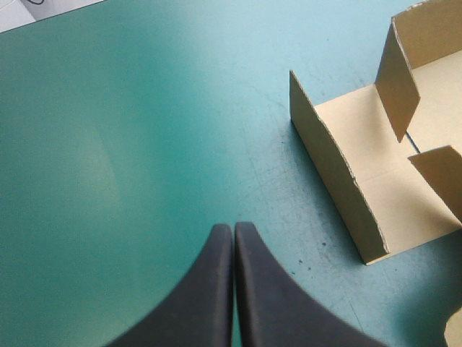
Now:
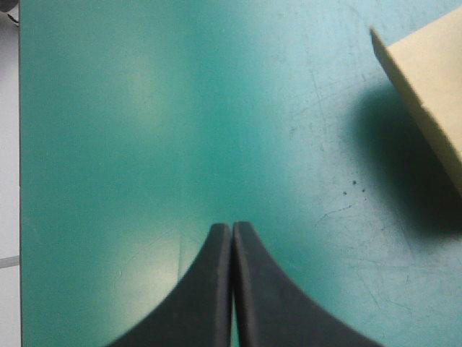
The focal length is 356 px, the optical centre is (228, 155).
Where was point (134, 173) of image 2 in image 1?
[85, 272]
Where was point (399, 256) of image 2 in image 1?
hidden
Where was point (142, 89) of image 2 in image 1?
[93, 185]
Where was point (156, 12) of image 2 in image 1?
[106, 113]
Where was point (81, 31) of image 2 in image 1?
[33, 133]
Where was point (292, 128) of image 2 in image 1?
[238, 213]
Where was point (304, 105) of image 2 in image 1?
[247, 190]
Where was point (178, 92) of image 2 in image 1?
[129, 186]
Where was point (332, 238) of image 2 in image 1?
hidden
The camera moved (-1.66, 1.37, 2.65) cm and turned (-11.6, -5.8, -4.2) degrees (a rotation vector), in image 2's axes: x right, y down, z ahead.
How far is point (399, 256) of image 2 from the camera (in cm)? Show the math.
Match in image 1: hidden, so can't triangulate
Depth by eye ≈ 32.4 cm
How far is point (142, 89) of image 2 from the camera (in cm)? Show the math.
Match in image 1: (93, 185)
Lens distortion: small
With the camera's turn undone = (93, 185) rotated by (11.6, 5.8, 4.2) degrees = (133, 104)
Shift in y = 104 − 89 = 15 px
Pixels from centre = 104 − 155 = -51 px
Depth = (focal length × move down − pixels from centre × move ahead) / shift = (356 × 1.37 − (-51) × 2.65) / 15 = (487.72 − (-135.15)) / 15 = 622.87 / 15 = 41.5 cm
